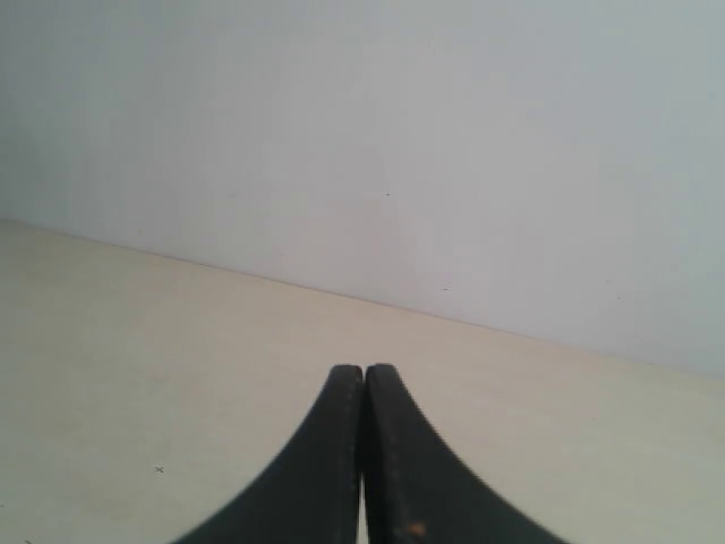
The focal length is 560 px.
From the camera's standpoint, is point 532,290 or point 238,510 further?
point 532,290

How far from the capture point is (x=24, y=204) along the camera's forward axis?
955 mm

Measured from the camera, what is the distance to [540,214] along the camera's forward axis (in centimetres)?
68.6

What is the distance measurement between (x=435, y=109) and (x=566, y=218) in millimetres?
206

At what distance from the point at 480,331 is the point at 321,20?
44.8 centimetres

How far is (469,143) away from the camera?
679 millimetres

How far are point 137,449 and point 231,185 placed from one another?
0.404m

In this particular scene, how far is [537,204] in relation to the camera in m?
0.682

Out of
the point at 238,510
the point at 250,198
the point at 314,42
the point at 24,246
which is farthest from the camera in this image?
the point at 24,246

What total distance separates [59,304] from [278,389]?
0.340m

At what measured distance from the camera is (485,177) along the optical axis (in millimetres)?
689

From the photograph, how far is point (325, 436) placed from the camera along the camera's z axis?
8.5 centimetres

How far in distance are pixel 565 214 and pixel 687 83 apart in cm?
18.4

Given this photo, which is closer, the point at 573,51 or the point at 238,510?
the point at 238,510

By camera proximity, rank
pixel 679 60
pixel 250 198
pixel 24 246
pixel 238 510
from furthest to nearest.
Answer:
pixel 24 246 → pixel 250 198 → pixel 679 60 → pixel 238 510

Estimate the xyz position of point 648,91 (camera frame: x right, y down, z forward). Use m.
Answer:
(0.306, -0.168, 0.598)

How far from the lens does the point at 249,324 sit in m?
0.730

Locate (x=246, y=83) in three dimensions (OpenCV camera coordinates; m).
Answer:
(-0.150, -0.220, 0.739)

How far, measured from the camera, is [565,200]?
2.197 ft

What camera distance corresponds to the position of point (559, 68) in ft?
2.021

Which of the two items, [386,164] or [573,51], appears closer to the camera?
[573,51]

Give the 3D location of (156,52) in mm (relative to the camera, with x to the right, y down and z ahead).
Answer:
(-276, -267, 763)

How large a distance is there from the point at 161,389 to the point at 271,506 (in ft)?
1.893
